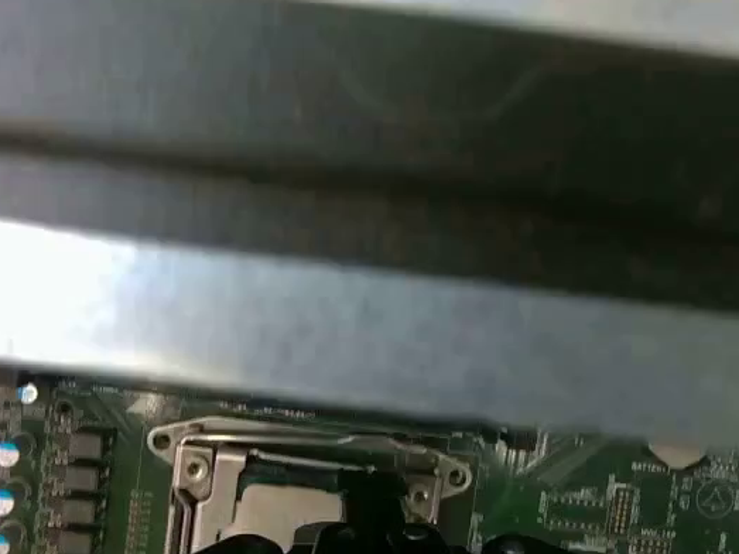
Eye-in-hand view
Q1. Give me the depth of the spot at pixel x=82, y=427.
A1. 6.8 in

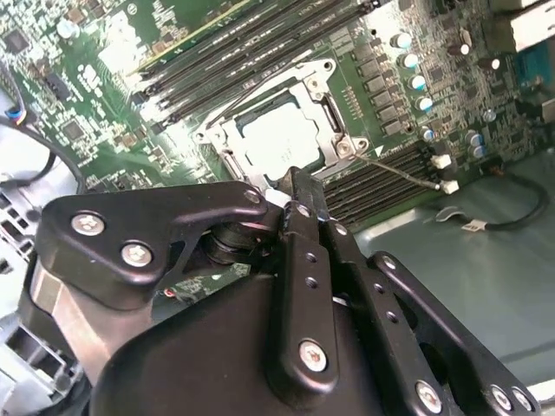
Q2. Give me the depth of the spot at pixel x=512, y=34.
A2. 7.1 in

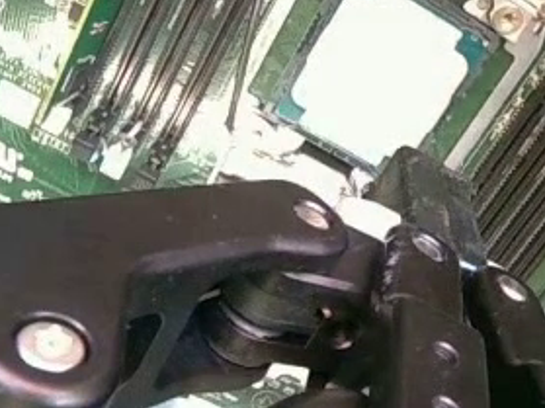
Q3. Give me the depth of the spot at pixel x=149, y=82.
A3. 9.9 in

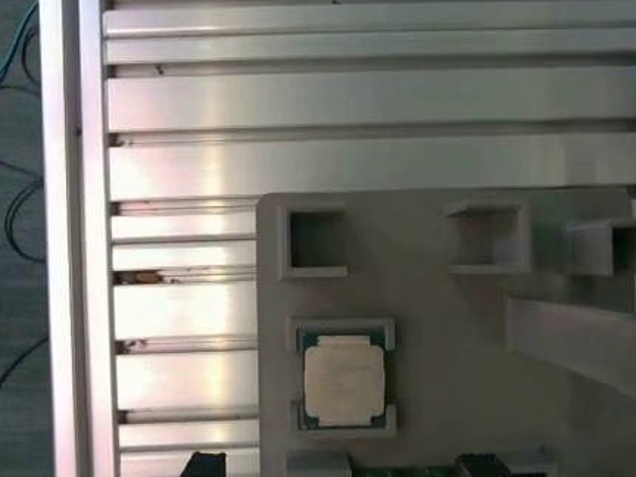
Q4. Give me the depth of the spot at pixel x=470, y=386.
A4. 13.0 in

